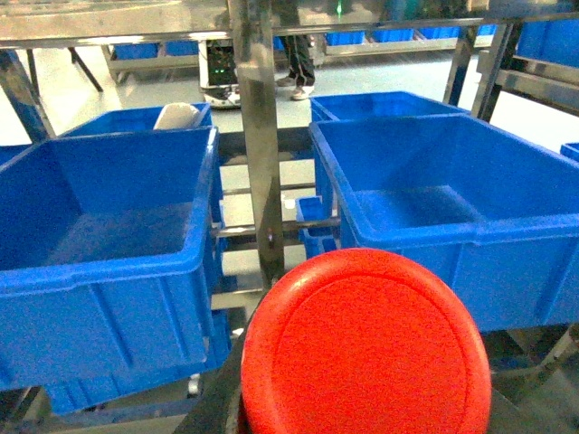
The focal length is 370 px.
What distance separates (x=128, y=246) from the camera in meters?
0.703

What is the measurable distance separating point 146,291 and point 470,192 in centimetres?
69.2

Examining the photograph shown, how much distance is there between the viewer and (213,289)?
0.593 meters

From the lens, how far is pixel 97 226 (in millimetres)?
767

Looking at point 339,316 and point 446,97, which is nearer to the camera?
point 339,316

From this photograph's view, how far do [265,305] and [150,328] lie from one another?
0.381 metres

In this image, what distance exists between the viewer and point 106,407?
1.056 metres

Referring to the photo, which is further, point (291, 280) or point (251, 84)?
point (251, 84)

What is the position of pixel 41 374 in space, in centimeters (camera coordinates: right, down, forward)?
(-29.3, 17.4, 41.5)

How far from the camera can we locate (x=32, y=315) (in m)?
0.363

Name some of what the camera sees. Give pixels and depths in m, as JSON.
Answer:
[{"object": "red button", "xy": [366, 347], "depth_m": 0.064}, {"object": "steel shelf post", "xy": [258, 136], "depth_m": 0.434}]

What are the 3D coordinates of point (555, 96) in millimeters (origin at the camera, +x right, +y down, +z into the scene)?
(666, -328, 927)

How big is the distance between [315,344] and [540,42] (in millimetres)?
1424

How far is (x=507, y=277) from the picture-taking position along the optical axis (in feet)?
1.376

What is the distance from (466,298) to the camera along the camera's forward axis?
17.04 inches

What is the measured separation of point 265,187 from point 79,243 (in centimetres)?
46.6

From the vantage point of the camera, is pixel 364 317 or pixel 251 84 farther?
pixel 251 84

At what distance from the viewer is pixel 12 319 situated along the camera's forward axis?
0.363 m
